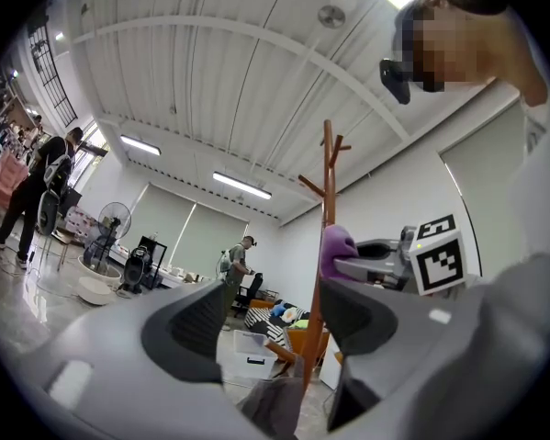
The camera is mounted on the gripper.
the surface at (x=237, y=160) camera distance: 229.1 centimeters
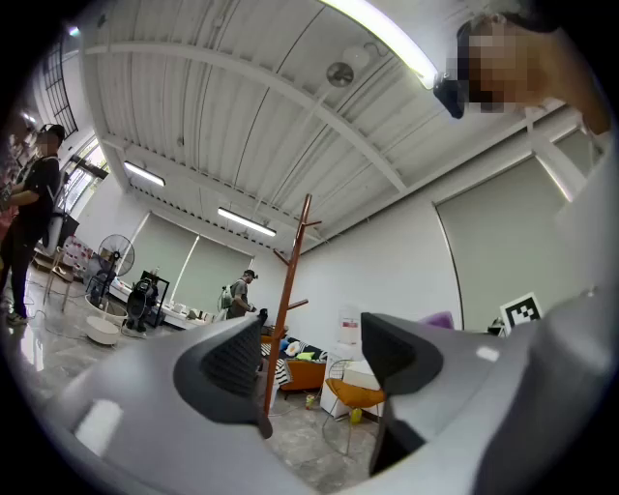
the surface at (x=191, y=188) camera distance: 241.4 centimeters
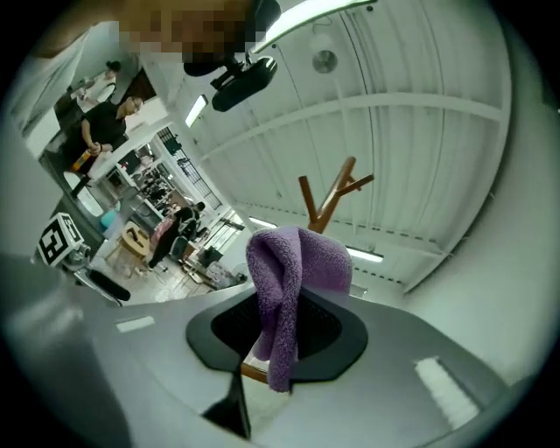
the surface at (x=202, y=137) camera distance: 282.4 centimeters
